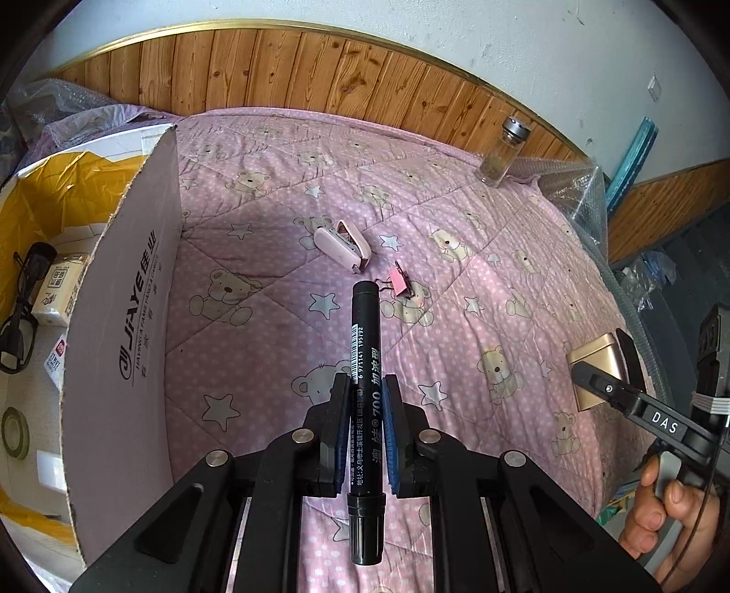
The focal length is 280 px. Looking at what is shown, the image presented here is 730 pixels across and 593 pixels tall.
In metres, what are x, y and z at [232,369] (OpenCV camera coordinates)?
(-0.100, 0.045, 0.192)

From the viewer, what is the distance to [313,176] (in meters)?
0.37

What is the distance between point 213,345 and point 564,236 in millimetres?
784

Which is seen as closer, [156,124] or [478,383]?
[478,383]

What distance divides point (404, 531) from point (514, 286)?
1.121 feet

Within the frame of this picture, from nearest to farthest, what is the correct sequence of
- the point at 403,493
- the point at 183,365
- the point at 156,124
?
the point at 403,493, the point at 183,365, the point at 156,124

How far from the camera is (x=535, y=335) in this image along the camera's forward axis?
0.32 meters

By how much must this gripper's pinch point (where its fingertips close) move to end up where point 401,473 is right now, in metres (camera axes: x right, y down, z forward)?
(0.011, 0.012, -0.061)

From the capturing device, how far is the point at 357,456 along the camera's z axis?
0.10 meters

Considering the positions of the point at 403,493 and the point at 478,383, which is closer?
the point at 403,493

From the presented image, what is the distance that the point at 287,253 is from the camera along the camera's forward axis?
0.893 feet

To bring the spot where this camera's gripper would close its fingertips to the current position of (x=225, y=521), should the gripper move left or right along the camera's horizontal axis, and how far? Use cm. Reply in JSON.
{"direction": "left", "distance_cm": 3.5}

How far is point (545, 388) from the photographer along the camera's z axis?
0.27 metres

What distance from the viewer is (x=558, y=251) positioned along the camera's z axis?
515mm

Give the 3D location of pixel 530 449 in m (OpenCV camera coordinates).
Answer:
(0.167, 0.141, 0.222)

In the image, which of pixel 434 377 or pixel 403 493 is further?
pixel 434 377

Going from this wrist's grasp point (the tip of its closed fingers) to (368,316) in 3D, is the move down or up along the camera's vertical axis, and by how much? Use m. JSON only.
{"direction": "up", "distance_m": 0.031}

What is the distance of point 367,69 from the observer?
0.43 metres

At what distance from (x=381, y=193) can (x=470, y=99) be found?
0.42m

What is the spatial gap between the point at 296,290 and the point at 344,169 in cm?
25.9

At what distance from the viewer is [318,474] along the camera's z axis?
0.07 metres

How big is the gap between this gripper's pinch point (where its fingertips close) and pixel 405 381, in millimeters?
110

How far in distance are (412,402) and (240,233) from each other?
9.29 inches

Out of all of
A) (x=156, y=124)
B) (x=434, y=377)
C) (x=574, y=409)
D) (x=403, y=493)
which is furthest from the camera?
(x=156, y=124)

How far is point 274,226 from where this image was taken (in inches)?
11.36

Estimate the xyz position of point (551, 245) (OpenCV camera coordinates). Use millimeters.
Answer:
(416, -142, 515)

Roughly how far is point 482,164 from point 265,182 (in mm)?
521
